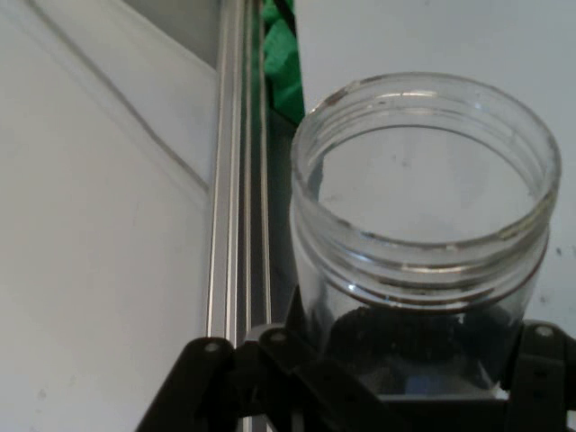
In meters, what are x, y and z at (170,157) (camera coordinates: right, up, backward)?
(-0.161, 0.079, -0.744)

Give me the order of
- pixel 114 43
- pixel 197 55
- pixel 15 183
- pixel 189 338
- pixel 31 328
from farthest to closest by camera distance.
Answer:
pixel 197 55, pixel 114 43, pixel 189 338, pixel 15 183, pixel 31 328

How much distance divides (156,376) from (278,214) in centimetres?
28.2

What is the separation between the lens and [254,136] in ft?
2.51

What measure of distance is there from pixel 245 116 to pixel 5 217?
35.4 centimetres

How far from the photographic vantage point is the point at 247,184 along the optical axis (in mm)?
693

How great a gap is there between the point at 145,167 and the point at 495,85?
0.45 m

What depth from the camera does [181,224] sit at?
696 millimetres

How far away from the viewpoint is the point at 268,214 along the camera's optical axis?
0.69 meters

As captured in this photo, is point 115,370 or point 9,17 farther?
point 9,17

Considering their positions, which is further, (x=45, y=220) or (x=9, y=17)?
(x=9, y=17)

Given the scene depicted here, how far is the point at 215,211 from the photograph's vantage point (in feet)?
2.25

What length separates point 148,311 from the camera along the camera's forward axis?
1.950ft

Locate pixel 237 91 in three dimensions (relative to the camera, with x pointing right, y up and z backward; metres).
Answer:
(-0.077, 0.187, -0.816)

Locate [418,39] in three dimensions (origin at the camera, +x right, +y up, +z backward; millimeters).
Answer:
(123, 168, -519)

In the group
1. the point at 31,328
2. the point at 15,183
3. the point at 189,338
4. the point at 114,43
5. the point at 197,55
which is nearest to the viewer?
the point at 31,328

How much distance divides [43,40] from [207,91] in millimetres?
266

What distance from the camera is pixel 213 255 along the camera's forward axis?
63.9cm

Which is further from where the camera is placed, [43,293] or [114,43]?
[114,43]

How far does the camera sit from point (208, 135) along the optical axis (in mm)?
820

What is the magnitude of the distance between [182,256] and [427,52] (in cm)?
36.7

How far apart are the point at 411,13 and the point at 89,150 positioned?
39.3cm

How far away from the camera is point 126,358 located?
549 millimetres
